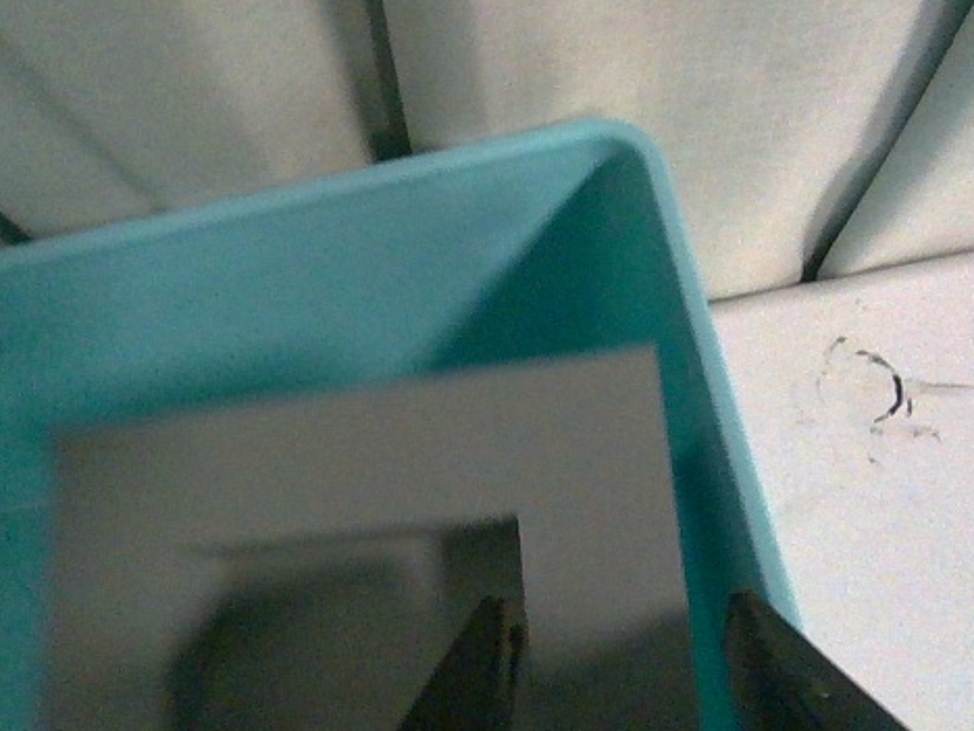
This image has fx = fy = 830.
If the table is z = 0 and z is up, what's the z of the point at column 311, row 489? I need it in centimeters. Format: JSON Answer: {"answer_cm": 14.0}
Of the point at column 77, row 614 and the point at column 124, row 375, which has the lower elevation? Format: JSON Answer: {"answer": "point at column 124, row 375"}
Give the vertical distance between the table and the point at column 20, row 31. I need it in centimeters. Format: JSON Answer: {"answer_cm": 15.2}
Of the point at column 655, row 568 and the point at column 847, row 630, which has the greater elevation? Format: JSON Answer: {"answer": "point at column 655, row 568"}
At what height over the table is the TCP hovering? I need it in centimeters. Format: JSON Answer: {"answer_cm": 13.5}
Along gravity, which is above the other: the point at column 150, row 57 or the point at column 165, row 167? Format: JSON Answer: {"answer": "point at column 150, row 57"}
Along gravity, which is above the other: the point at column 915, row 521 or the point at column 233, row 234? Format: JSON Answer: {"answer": "point at column 233, row 234"}
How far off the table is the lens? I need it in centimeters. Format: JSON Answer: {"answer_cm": 23.6}
